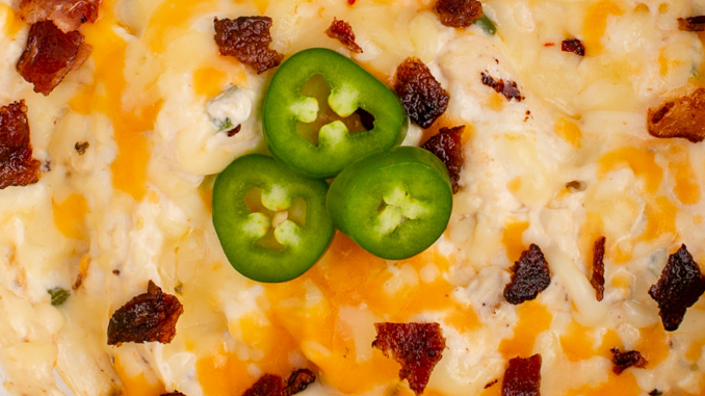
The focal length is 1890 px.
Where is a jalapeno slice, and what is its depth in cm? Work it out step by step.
Location: (330, 114)
Edge pixels: (264, 101), (405, 127)
Span in the image = √((405 - 264)² + (127 - 101)²) = 143 px
Physical span ≈ 2.8 cm
Depth = focal length · physical span / span in the image = 1890 · 2.8 / 143 = 37.0 cm
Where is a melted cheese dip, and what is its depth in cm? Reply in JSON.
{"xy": [505, 194], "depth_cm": 37.6}
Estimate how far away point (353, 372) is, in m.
0.377
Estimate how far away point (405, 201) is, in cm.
36.6
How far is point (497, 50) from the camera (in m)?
0.380
